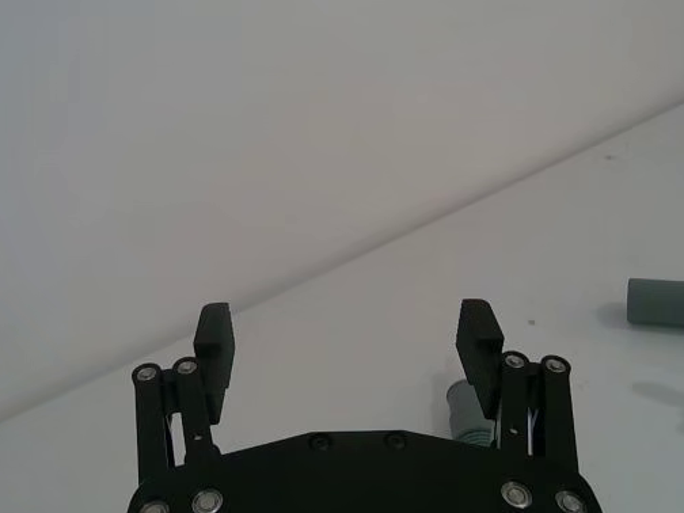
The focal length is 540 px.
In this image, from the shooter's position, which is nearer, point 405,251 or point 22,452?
point 22,452

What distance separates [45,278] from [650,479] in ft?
1.107

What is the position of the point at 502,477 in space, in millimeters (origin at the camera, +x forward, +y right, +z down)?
(102, 31, 42)

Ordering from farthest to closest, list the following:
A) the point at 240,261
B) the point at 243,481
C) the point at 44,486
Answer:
the point at 240,261, the point at 44,486, the point at 243,481

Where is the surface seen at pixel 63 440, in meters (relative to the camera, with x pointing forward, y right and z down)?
(0.289, -0.154, 0.102)

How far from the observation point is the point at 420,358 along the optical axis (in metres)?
0.317

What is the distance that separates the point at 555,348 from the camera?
0.317 metres

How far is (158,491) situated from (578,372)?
26.1 cm

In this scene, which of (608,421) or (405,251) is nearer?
(608,421)

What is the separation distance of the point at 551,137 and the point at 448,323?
30.3 centimetres

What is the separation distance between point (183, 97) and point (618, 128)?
19.37 inches

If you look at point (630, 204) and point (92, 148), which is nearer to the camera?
point (92, 148)

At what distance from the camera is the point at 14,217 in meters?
0.292

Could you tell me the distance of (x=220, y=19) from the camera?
309 mm

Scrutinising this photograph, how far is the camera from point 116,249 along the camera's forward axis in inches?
13.10

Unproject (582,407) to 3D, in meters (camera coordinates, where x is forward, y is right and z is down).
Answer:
(0.278, 0.124, 0.078)

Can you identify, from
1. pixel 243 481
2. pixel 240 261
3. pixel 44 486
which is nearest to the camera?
pixel 243 481

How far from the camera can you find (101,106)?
293mm

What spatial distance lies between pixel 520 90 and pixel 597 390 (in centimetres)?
30.9

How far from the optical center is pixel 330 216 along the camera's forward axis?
1.397 ft

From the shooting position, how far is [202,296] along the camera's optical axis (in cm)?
38.6

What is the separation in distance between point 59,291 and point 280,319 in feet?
0.457

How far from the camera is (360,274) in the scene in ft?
1.299
